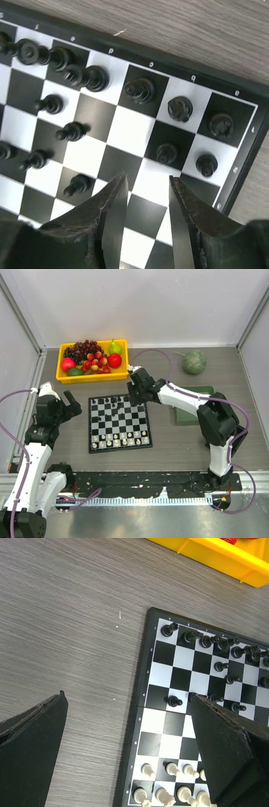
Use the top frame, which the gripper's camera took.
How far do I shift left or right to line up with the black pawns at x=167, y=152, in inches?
0.6in right
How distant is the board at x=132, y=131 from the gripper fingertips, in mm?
Approx. 53mm
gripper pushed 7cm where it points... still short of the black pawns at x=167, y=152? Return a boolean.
False
